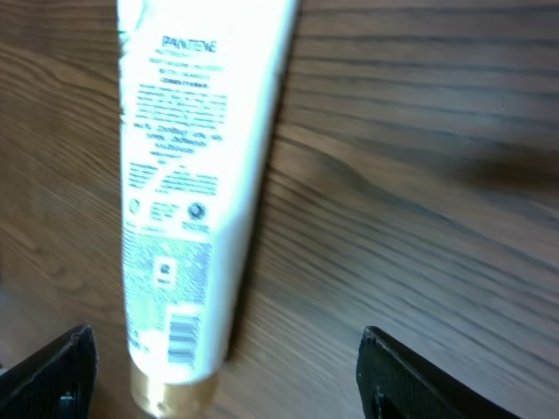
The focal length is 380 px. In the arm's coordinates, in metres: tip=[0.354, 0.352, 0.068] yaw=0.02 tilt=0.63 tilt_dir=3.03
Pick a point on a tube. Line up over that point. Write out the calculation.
Tube: pixel (203, 47)
Where the gripper would land: (335, 243)
Error right in the image ≈ -0.049 m
Error up in the image ≈ 0.073 m
Image right, in the arm's axes = (cos(yaw), sin(yaw)) = (cos(0.02), sin(0.02)) = (1.000, 0.020)
Image up, in the arm's axes = (-sin(yaw), cos(yaw)) = (-0.020, 1.000)
Move = error right * image right + error up * image up = -0.049 * (1.000, 0.020) + 0.073 * (-0.020, 1.000) = (-0.050, 0.072) m
New position = tip + move = (0.354, 0.352) + (-0.050, 0.072) = (0.304, 0.424) m
Distance to move = sqrt((-0.050)^2 + 0.072^2) = 0.088 m
Lined up already (within 0.02 m)? 0.088 >= 0.02, so no
